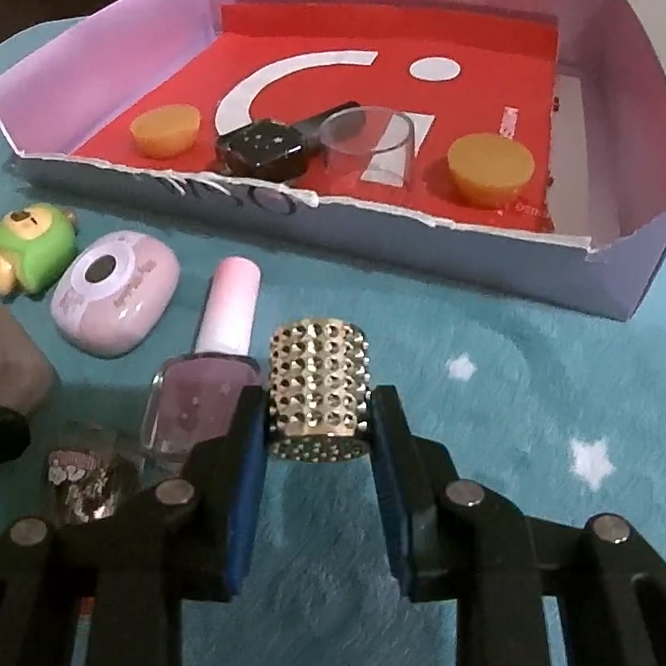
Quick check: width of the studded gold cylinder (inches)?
0.9
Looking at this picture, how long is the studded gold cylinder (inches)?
1.4
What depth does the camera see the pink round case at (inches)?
6.4
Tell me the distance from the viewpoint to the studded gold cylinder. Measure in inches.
4.5
